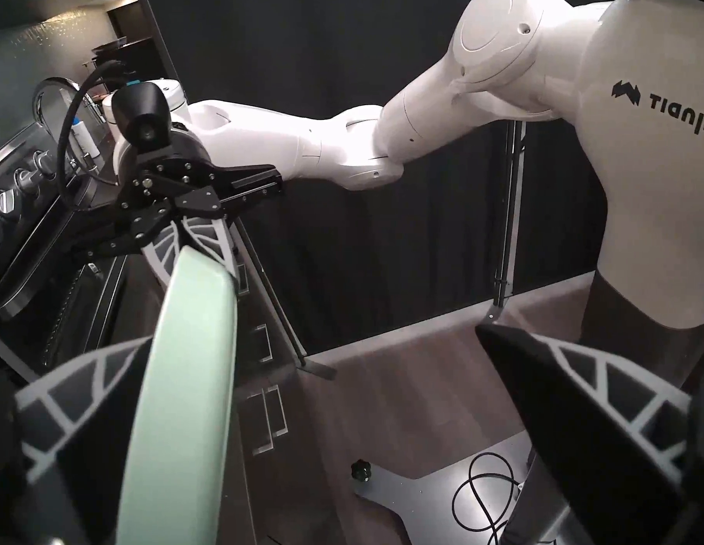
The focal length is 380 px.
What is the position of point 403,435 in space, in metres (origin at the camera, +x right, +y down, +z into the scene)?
(0.170, 0.541, 1.257)

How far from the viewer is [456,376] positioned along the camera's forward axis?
139.5 centimetres

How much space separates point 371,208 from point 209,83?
56.2 cm

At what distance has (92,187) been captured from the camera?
1.933 ft

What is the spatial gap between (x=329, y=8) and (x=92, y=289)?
0.720 meters

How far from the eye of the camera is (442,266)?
1378mm

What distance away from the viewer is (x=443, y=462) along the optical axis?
3.844 feet

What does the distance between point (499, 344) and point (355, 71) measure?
2.869ft

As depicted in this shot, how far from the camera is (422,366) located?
144.6 centimetres

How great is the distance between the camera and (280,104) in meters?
0.840

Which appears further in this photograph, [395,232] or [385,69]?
[395,232]

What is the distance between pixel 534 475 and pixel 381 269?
830 mm

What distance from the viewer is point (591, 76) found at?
0.211 metres

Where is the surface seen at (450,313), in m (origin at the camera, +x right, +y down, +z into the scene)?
(0.409, 0.175, 1.577)

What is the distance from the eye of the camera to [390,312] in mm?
1475

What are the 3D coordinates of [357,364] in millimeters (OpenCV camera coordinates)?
(22, 363, 1498)

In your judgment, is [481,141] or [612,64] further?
[481,141]

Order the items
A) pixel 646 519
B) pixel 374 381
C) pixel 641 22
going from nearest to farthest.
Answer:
pixel 646 519, pixel 641 22, pixel 374 381

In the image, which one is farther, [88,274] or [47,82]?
[47,82]

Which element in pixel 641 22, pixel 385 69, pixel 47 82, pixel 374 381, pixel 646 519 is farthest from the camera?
pixel 374 381

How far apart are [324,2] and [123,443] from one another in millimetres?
877

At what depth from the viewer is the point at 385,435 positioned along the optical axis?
126.9cm

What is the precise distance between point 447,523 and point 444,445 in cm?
25.4
